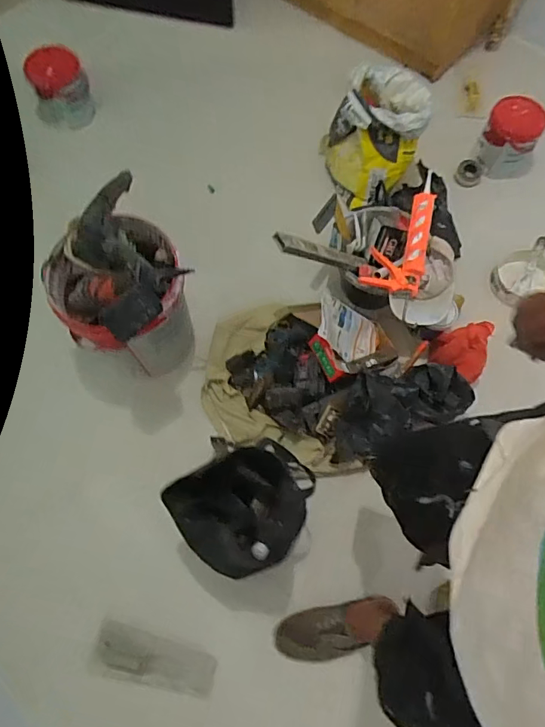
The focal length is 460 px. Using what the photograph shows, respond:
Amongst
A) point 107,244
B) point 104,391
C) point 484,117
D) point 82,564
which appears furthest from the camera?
point 484,117

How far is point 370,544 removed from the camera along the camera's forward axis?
1223mm

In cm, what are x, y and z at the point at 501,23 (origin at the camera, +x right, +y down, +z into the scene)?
(92.4, -137.0, 184.6)

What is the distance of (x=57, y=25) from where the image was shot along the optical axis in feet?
5.543

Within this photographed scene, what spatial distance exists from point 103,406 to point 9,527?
398mm

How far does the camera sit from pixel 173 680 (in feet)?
3.683

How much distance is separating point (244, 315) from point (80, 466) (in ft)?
2.115

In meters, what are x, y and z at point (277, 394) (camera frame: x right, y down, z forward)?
(0.014, 0.084, 1.227)

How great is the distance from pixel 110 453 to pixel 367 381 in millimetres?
763

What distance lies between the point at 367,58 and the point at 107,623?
2391 mm

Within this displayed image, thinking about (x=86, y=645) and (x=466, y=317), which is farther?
(x=466, y=317)

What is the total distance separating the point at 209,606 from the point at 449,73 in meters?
2.150

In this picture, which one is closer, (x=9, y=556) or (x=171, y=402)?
(x=9, y=556)

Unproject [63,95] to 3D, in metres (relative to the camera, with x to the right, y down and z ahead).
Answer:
(-0.733, -0.941, 1.607)

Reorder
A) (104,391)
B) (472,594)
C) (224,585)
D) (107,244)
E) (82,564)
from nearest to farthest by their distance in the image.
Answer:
(472,594), (107,244), (224,585), (82,564), (104,391)

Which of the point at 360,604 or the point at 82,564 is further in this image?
the point at 82,564

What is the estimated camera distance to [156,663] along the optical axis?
111.5 centimetres

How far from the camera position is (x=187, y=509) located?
0.917 meters

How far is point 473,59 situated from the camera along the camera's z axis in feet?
6.302

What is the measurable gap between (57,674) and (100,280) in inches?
37.84

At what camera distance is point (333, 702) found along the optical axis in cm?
113.6

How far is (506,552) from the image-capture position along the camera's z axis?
0.945 ft

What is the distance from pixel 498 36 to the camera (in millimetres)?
1874
